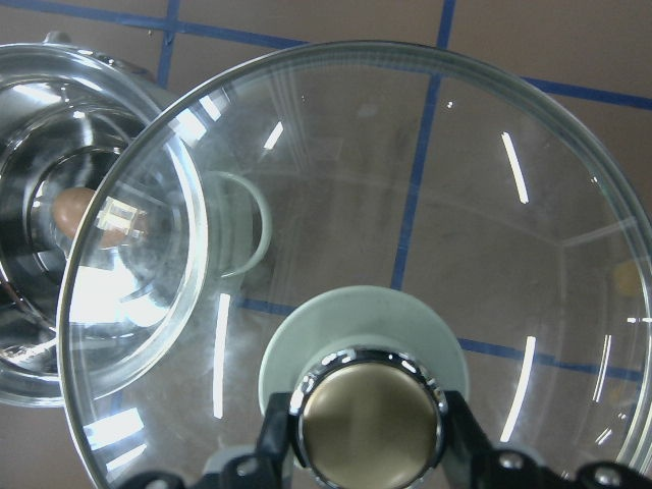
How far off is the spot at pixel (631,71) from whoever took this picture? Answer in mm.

408

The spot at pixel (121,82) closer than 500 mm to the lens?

yes

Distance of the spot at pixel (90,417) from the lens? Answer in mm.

194

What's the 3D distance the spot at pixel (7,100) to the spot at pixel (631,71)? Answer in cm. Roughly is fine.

50

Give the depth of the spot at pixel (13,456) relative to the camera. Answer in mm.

462

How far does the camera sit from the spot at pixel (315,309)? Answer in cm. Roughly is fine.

15

